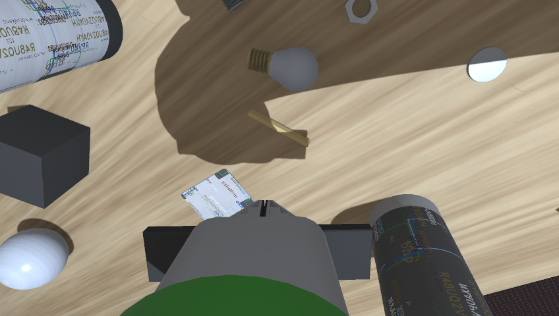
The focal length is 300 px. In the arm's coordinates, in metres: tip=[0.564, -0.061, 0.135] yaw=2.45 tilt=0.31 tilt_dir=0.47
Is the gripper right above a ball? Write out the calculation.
Ball: at (32, 258)
Going straight down, the gripper lands at: (279, 151)
Gap right in the image ≈ -0.221 m
Gap up in the image ≈ -0.100 m
Image right, in the arm's axes = (cos(yaw), sin(yaw)) = (cos(2.45), sin(2.45)) = (-0.770, 0.638)
Image up, in the arm's axes = (-sin(yaw), cos(yaw)) = (-0.638, -0.770)
Move = gap right * image right + gap up * image up = -0.221 * (-0.770, 0.638) + (-0.100) * (-0.638, -0.770) = (0.234, -0.064) m
Goal = tip + move = (0.564, -0.061) + (0.234, -0.064) = (0.798, -0.125) m
Distance to move = sqrt(0.234^2 + (-0.064)^2) = 0.243 m
Lined up (within 0.02 m)? 0.243 >= 0.02, so no
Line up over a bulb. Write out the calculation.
Bulb: at (286, 66)
Going straight down, the gripper lands at: (279, 151)
Gap right in the image ≈ 0.008 m
Gap up in the image ≈ 0.069 m
Image right, in the arm's axes = (cos(yaw), sin(yaw)) = (cos(2.45), sin(2.45)) = (-0.770, 0.638)
Image up, in the arm's axes = (-sin(yaw), cos(yaw)) = (-0.638, -0.770)
Move = gap right * image right + gap up * image up = 0.008 * (-0.770, 0.638) + 0.069 * (-0.638, -0.770) = (-0.050, -0.048) m
Goal = tip + move = (0.564, -0.061) + (-0.050, -0.048) = (0.514, -0.109) m
Distance to move = sqrt((-0.050)^2 + (-0.048)^2) = 0.069 m
Lined up to begin with (within 0.02 m)? 0.069 >= 0.02, so no
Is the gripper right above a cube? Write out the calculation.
Cube: at (41, 155)
Going straight down, the gripper lands at: (279, 151)
Gap right in the image ≈ -0.154 m
Gap up in the image ≈ 0.014 m
Image right, in the arm's axes = (cos(yaw), sin(yaw)) = (cos(2.45), sin(2.45)) = (-0.770, 0.638)
Image up, in the arm's axes = (-sin(yaw), cos(yaw)) = (-0.638, -0.770)
Move = gap right * image right + gap up * image up = -0.154 * (-0.770, 0.638) + 0.014 * (-0.638, -0.770) = (0.110, -0.109) m
Goal = tip + move = (0.564, -0.061) + (0.110, -0.109) = (0.674, -0.170) m
Distance to move = sqrt(0.110^2 + (-0.109)^2) = 0.155 m
Lined up (within 0.02 m)? 0.155 >= 0.02, so no
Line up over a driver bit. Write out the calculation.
Driver bit: at (279, 128)
Going straight down, the gripper lands at: (279, 151)
Gap right in the image ≈ 0.001 m
Gap up in the image ≈ 0.022 m
Image right, in the arm's axes = (cos(yaw), sin(yaw)) = (cos(2.45), sin(2.45)) = (-0.770, 0.638)
Image up, in the arm's axes = (-sin(yaw), cos(yaw)) = (-0.638, -0.770)
Move = gap right * image right + gap up * image up = 0.001 * (-0.770, 0.638) + 0.022 * (-0.638, -0.770) = (-0.015, -0.016) m
Goal = tip + move = (0.564, -0.061) + (-0.015, -0.016) = (0.549, -0.077) m
Distance to move = sqrt((-0.015)^2 + (-0.016)^2) = 0.022 m
Lined up to begin with (within 0.02 m)? 0.022 >= 0.02, so no
